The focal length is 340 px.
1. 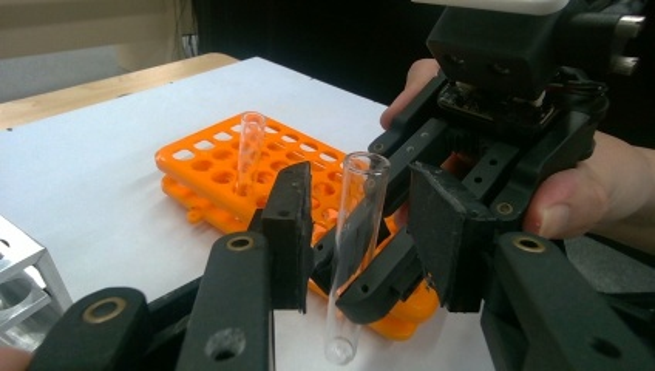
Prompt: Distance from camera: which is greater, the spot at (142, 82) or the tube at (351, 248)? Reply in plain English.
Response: The spot at (142, 82) is deeper.

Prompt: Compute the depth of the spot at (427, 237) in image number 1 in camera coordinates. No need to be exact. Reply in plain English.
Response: 88 mm from the camera.

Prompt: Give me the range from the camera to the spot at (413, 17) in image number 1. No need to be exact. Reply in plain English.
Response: Its depth is about 1017 mm.

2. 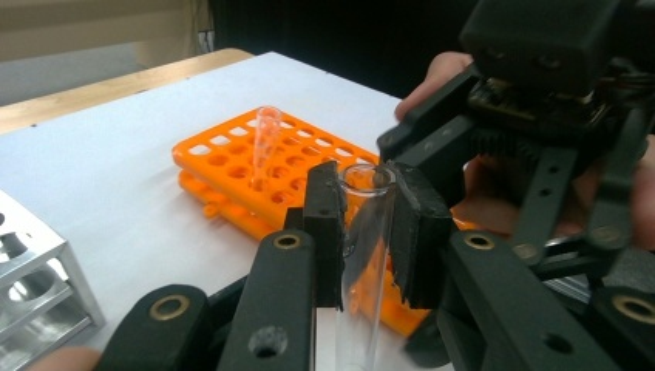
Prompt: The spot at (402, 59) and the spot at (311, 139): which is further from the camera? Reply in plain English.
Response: My answer is the spot at (402, 59).

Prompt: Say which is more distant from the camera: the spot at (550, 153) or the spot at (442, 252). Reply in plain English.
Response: The spot at (550, 153) is further away.

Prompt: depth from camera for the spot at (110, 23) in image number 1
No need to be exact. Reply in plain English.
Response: It's 1456 mm away.

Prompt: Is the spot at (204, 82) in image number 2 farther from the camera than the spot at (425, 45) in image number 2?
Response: No

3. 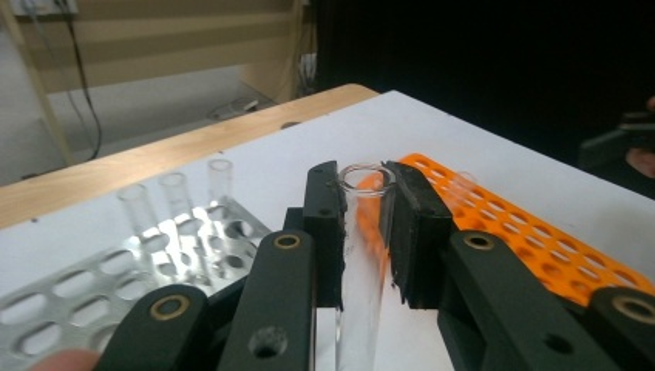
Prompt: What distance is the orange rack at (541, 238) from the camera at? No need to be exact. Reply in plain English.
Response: 302 mm from the camera.

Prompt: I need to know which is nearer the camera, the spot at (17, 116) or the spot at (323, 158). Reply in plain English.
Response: Should be the spot at (323, 158).

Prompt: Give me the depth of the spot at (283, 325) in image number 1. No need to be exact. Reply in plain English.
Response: Depth: 228 mm.

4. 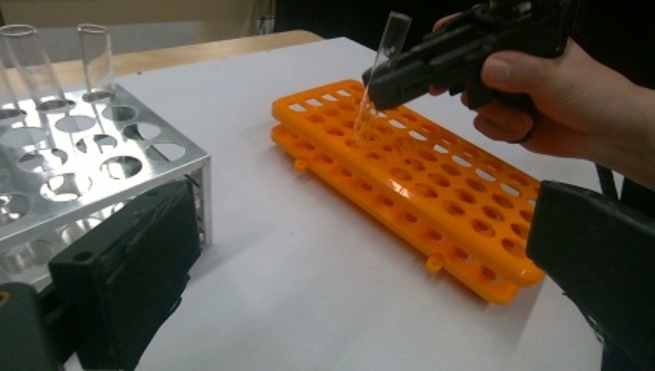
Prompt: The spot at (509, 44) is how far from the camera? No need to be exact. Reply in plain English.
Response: Depth: 211 mm.

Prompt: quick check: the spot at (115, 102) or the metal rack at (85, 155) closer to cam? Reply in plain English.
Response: The metal rack at (85, 155) is closest.

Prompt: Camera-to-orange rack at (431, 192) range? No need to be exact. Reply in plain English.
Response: About 248 mm from the camera.

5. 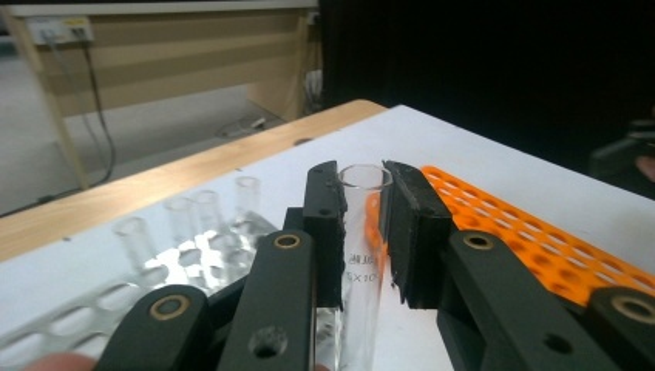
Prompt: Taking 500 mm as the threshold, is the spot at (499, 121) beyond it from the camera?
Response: Yes

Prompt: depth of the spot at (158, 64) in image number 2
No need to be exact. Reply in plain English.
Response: Around 1972 mm.

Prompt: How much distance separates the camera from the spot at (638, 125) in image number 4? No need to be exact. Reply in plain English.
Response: Its depth is about 227 mm.

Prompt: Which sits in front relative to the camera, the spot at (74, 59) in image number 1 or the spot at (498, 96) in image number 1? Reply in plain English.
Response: The nearer one is the spot at (498, 96) in image number 1.

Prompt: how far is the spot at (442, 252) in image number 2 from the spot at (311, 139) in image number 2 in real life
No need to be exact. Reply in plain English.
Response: It comes to 249 mm.

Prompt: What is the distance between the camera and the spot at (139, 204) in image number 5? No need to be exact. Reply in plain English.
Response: Close to 408 mm.

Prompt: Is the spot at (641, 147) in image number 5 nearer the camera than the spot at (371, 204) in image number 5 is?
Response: No

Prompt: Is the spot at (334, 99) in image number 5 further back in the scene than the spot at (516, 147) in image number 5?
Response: Yes

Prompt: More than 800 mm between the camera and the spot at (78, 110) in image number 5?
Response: Yes

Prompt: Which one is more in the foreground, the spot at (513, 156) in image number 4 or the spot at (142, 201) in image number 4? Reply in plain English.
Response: That would be the spot at (142, 201) in image number 4.

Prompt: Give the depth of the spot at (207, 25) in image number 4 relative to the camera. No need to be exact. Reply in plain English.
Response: About 2023 mm from the camera.

